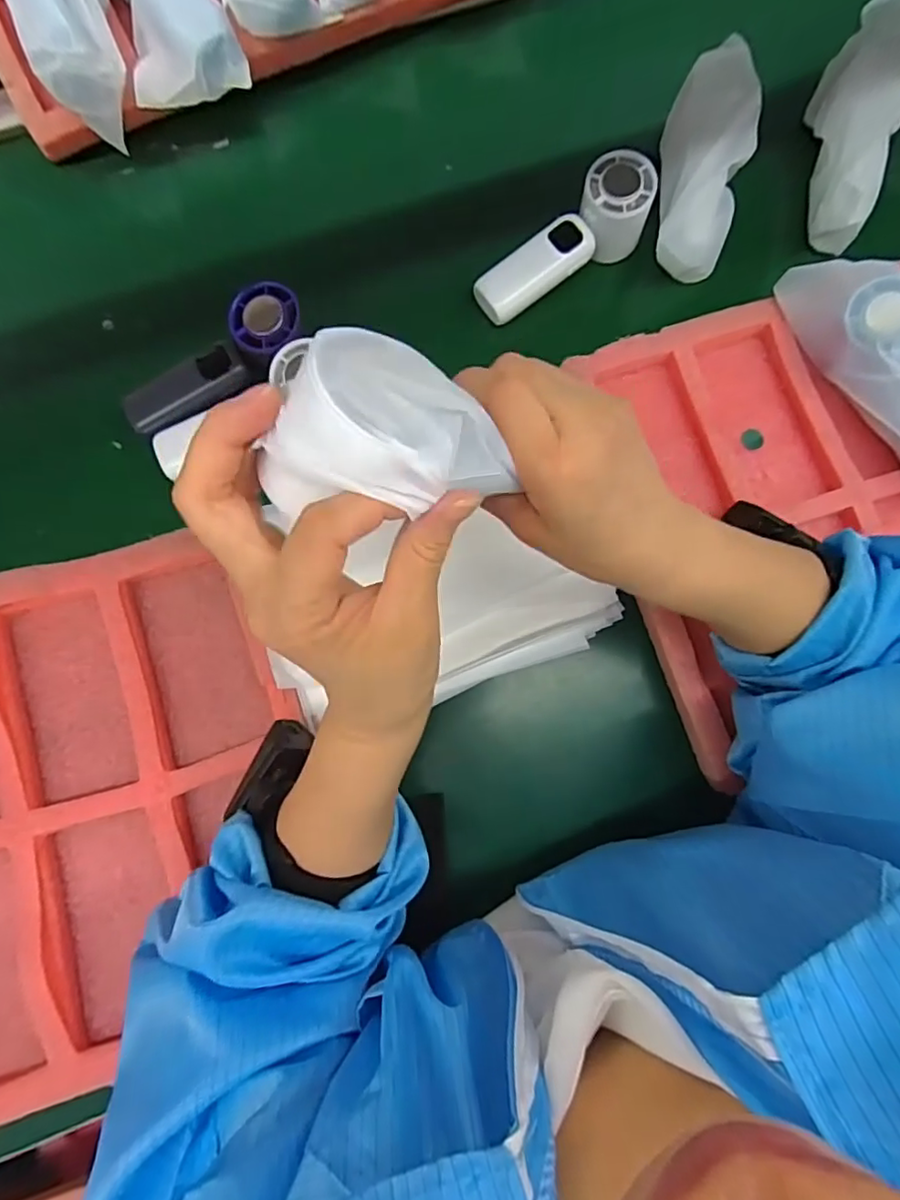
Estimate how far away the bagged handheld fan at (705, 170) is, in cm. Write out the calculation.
Opposite edges: (741, 37), (667, 273)
Physical span ≈ 20.2 cm
Span in the image = √((741 - 667)² + (273 - 37)²) = 247 px
Focal length ≈ 560 px
Depth = focal length × physical span / span in the image = 560 × 20.2 / 247 = 45.8 cm
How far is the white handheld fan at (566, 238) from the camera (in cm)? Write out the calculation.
Opposite edges: (493, 324), (653, 164)
Physical span ≈ 18.4 cm
Span in the image = √((653 - 493)² + (324 - 164)²) = 226 px
Depth = focal length × physical span / span in the image = 560 × 18.4 / 226 = 45.6 cm
